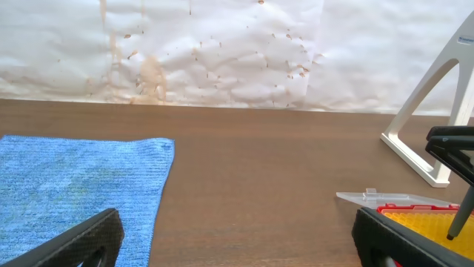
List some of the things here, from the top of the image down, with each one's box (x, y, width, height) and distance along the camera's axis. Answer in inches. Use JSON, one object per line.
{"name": "white plastic stand", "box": [381, 12, 93, 176], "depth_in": 14.3}
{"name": "blue cloth", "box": [0, 136, 174, 131], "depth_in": 12.5}
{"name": "red and yellow box", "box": [377, 204, 97, 56], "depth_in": 10.6}

